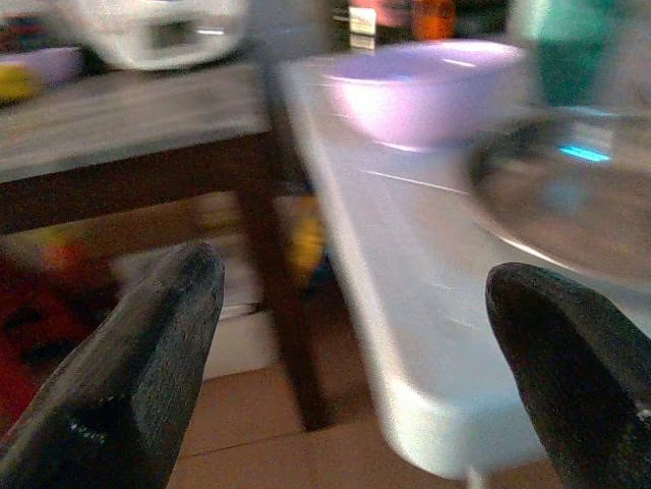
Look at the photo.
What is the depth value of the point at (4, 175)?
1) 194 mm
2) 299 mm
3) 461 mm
3
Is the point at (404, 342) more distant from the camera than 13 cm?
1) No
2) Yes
2
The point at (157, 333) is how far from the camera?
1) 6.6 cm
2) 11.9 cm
1
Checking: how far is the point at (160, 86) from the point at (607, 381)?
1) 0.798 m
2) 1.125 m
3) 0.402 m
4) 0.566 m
1
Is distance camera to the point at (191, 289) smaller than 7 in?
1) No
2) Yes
2
